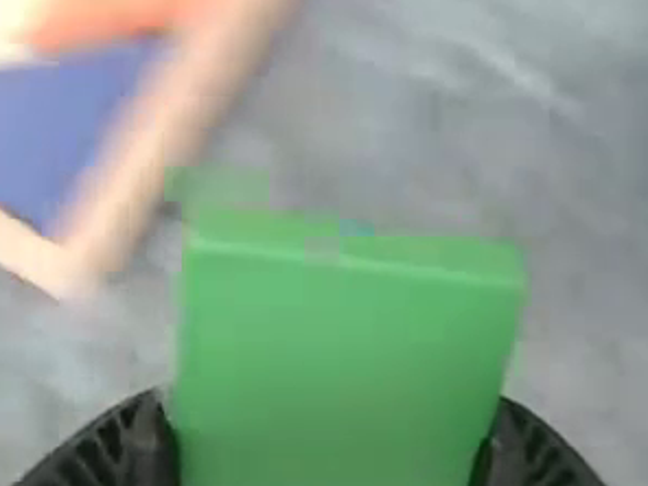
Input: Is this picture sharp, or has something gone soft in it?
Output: It is blurry overall, with visible motion blur and blocky compression.
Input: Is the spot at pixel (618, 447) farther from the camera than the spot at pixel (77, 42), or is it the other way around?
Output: The spot at pixel (618, 447).
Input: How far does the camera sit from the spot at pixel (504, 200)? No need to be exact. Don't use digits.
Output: Eight inches.
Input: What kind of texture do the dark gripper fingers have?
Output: Ridged, with repeated ribs
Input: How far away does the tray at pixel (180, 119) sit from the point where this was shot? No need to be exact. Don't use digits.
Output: Eight inches.
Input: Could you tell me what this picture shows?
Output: A gripper with dark ribbed fingers is around a green block-like object, above a blurry grey surface with a pale-edged item holding blue and orange areas in the upper left corner.
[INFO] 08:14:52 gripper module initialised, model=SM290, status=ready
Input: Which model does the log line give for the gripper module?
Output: SM290
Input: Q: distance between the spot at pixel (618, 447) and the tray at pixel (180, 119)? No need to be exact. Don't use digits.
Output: Five inches.
